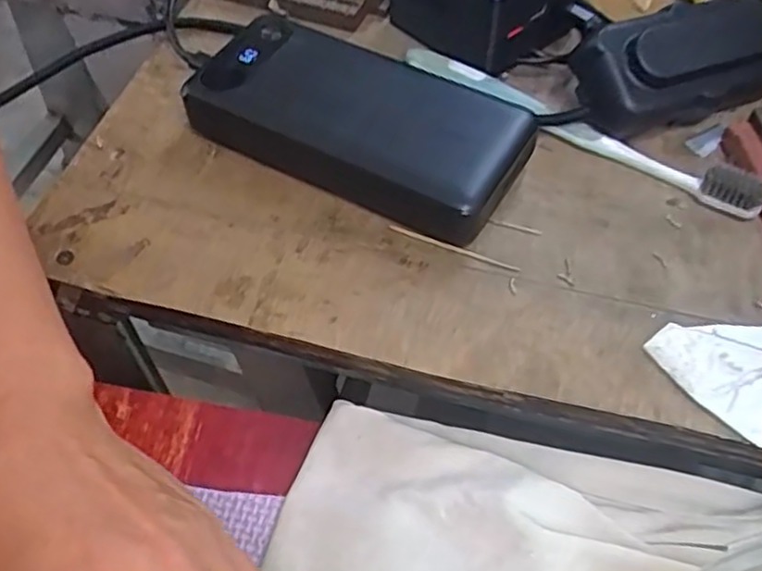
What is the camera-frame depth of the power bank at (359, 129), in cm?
32.8
